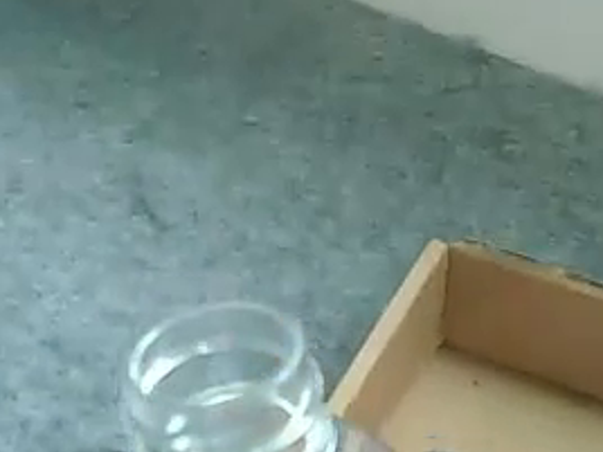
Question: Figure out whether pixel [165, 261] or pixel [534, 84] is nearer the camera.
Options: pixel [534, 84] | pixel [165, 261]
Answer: pixel [165, 261]

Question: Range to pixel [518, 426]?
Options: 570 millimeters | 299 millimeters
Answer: 299 millimeters

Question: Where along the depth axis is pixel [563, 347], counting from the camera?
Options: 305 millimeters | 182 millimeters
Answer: 305 millimeters

